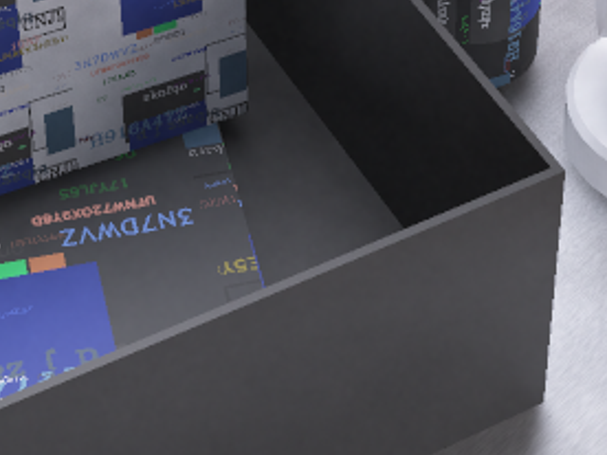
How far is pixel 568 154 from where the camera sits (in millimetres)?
1274

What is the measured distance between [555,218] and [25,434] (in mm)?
260

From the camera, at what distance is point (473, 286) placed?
106.1 centimetres

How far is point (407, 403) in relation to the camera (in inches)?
43.28

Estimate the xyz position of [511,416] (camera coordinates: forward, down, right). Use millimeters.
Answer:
(1154, 94, 104)

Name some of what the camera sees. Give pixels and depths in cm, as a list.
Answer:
- box [34,7]: 115.6 cm

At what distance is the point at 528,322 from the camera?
3.621 ft

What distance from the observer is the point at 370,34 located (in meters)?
1.175

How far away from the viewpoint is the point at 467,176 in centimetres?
112.9

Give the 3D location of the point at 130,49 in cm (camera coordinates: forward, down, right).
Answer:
(120.4, -9.2, -8.9)

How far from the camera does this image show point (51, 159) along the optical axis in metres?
1.225

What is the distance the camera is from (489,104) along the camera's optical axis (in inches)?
42.19
